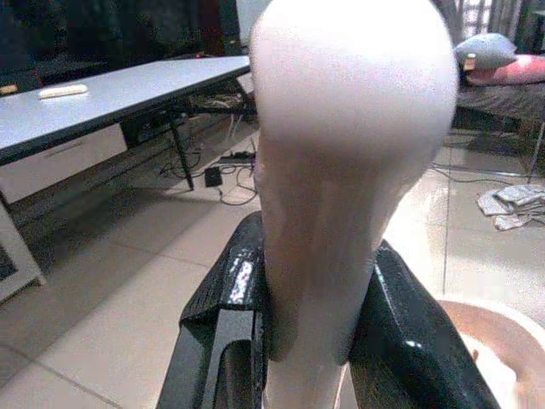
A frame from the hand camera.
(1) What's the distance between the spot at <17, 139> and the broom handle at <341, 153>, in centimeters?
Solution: 75.6 cm
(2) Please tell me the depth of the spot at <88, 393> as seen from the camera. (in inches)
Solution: 34.3 in
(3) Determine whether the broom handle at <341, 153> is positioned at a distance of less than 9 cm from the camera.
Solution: yes
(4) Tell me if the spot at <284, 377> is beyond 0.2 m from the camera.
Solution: no
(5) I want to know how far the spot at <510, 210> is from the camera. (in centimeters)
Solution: 131.1 cm
